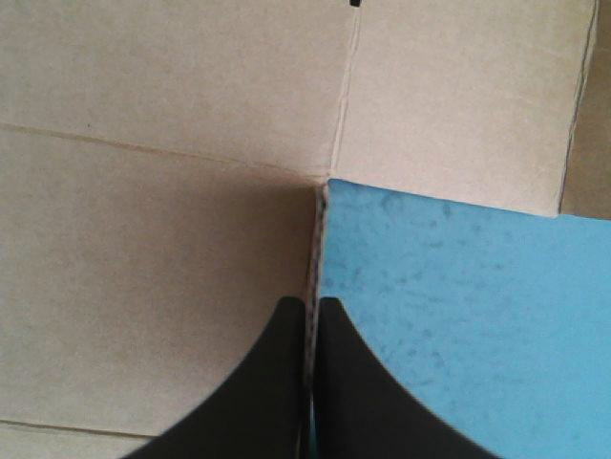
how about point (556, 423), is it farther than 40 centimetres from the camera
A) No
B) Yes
A
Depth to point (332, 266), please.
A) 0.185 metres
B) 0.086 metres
A
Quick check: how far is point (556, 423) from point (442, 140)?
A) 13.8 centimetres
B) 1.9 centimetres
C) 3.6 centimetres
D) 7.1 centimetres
A
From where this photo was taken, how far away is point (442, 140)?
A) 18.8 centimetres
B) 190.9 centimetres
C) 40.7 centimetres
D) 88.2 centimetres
A
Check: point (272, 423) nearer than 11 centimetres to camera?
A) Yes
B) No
A
